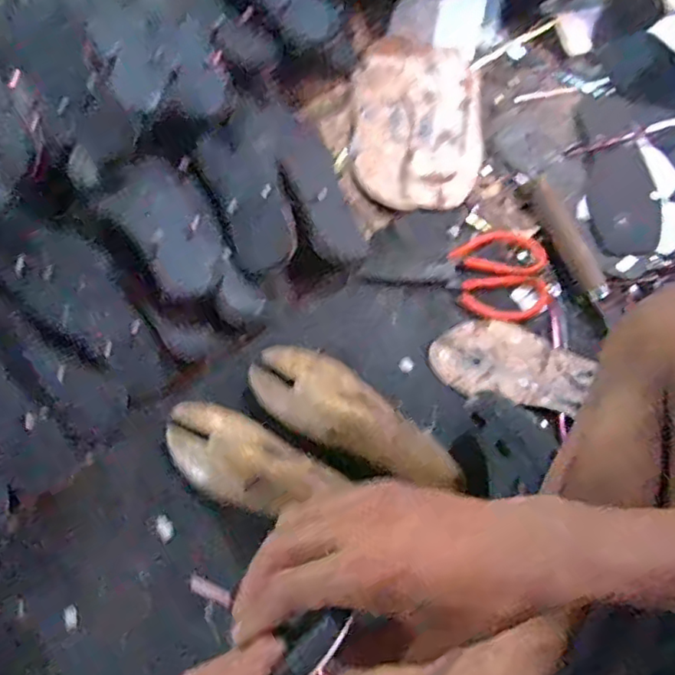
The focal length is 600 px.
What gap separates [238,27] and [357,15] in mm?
178

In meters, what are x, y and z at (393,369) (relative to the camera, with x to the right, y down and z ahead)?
(0.060, 0.035, 0.648)

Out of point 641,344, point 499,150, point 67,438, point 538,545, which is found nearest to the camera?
point 538,545

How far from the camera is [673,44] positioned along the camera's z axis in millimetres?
749

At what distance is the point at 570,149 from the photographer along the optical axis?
0.754m

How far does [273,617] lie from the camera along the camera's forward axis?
11.30 inches

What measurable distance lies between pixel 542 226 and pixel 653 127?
0.201 meters

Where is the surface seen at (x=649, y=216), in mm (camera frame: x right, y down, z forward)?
(363, -140, 713)

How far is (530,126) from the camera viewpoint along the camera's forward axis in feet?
2.533

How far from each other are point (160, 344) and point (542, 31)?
65.3 cm

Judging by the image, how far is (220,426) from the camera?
0.604 m

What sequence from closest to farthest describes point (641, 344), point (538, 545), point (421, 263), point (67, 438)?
point (538, 545)
point (641, 344)
point (67, 438)
point (421, 263)

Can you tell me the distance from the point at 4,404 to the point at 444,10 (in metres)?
0.769

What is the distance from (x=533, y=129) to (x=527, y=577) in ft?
2.088

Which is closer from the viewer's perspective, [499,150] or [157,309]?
[157,309]

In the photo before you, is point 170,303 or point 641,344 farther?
point 170,303

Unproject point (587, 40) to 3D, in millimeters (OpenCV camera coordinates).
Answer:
(327, -388, 808)

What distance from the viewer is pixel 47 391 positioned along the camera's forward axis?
62.3cm

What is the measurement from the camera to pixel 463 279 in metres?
0.673

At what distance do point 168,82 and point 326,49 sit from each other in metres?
0.233

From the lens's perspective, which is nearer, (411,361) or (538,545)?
(538,545)

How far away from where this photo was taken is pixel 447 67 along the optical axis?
81.0 centimetres

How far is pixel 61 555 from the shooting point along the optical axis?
0.586 meters
